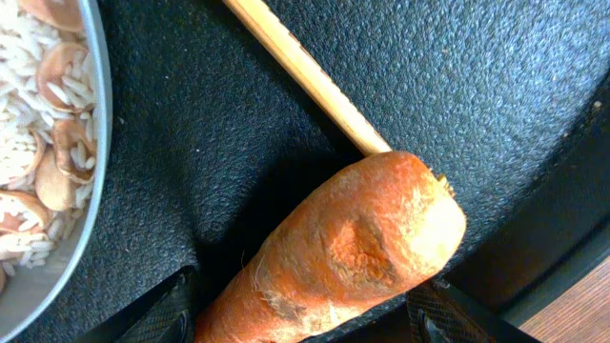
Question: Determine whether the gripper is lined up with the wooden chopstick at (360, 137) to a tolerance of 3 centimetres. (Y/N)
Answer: N

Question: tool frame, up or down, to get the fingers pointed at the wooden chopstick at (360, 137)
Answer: The gripper should go up.

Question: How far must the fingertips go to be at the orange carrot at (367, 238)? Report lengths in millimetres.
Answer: Estimated at 38 millimetres.

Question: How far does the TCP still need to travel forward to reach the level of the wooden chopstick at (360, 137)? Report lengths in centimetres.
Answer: I'd say 1.0 centimetres.

